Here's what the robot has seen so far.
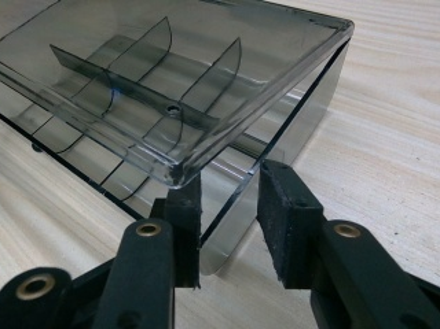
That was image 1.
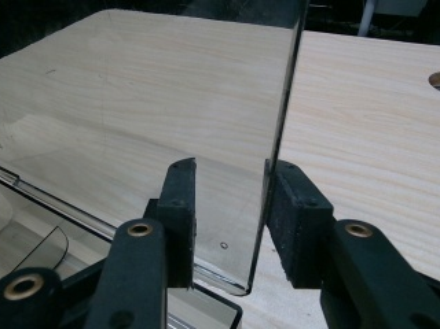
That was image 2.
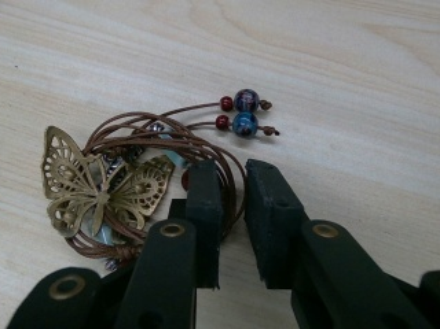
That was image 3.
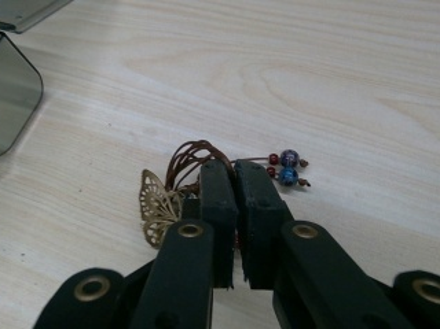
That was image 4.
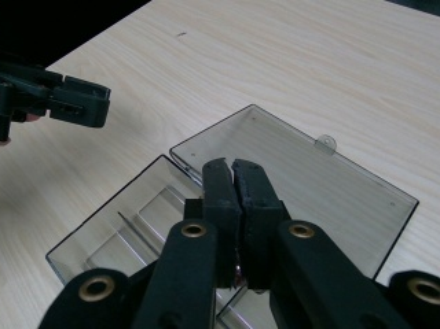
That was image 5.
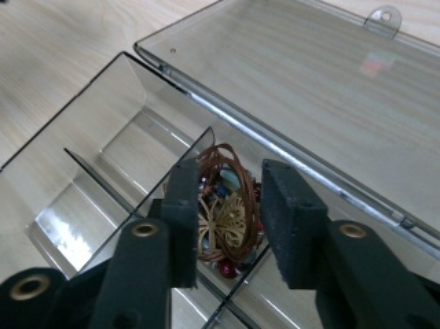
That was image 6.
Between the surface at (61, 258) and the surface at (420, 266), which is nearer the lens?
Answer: surface at (420, 266)
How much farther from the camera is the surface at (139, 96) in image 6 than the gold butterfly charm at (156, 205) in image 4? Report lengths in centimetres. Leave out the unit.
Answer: 4.3
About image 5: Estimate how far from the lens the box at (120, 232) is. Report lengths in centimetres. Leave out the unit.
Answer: 26.9
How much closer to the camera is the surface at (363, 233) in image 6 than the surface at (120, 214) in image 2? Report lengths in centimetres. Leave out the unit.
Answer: 8.8
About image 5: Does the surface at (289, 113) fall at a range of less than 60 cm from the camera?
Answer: Yes
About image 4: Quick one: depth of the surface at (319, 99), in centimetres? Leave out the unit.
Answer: 17.7
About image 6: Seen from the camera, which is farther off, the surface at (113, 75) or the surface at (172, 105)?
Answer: surface at (172, 105)
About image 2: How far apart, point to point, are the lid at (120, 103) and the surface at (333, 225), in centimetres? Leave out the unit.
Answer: 7.4
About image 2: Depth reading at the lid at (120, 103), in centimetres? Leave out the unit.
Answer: 9.7
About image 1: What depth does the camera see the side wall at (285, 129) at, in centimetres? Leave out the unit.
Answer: 10.2
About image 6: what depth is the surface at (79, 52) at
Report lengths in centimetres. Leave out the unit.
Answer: 22.7
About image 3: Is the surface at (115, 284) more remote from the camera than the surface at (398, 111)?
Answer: No
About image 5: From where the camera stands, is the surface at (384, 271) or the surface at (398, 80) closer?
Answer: surface at (384, 271)
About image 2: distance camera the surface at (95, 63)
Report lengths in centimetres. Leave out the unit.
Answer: 9.3
